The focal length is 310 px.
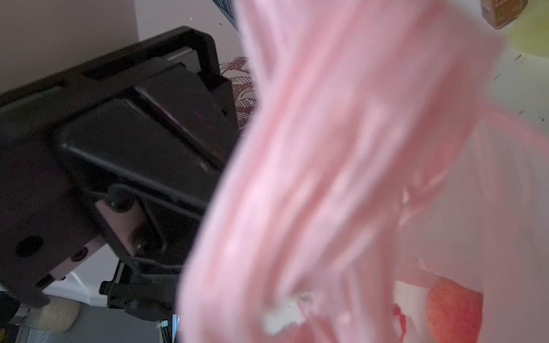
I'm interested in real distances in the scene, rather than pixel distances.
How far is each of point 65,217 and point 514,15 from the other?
20.24 inches

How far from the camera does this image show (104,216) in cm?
11.6

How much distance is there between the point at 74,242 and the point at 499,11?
49.6cm

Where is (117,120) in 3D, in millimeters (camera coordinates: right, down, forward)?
(-45, -14, 107)

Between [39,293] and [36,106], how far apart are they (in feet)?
0.187

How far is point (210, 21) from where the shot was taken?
0.567 meters

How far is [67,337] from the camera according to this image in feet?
2.286

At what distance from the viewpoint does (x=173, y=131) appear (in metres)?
0.111

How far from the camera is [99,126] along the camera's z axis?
0.105 metres

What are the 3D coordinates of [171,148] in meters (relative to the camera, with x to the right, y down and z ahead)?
(-0.029, -0.006, 0.104)

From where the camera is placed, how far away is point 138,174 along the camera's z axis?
9.8 cm

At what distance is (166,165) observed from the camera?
100 mm

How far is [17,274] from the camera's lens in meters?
0.113

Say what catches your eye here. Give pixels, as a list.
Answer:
- peach [454,320]
